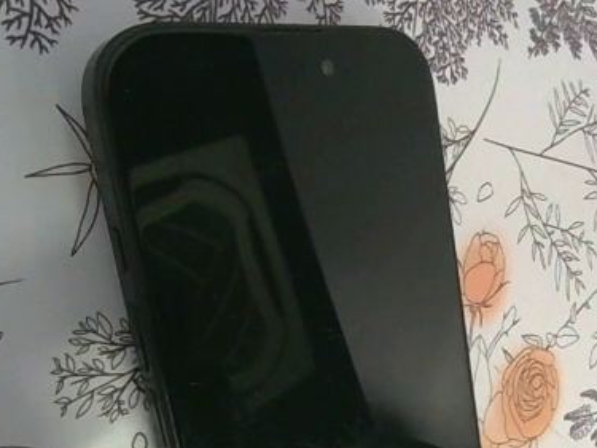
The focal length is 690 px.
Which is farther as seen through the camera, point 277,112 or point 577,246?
point 577,246

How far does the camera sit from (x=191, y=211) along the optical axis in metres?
0.119

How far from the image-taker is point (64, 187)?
0.384 feet

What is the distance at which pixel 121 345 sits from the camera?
0.395 feet

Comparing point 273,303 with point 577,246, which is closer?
point 273,303

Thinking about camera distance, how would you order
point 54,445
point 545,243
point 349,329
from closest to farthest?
point 54,445
point 349,329
point 545,243

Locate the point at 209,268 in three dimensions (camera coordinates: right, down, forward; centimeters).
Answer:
(-1.4, 0.8, 12.1)

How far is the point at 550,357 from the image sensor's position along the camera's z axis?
186mm

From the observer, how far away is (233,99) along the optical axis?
0.124 metres

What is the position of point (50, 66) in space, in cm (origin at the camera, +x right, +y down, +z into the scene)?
(-3.7, -2.4, 11.7)

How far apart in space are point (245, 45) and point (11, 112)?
0.038 metres

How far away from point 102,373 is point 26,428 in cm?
1.3

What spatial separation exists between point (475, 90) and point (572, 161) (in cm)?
4.6

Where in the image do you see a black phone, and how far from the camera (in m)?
(282, 298), 0.128 m

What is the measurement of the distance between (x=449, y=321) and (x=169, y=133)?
0.246ft

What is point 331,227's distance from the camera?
13.5 cm

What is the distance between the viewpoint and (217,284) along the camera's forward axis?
12.1 centimetres

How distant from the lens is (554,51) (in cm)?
19.4
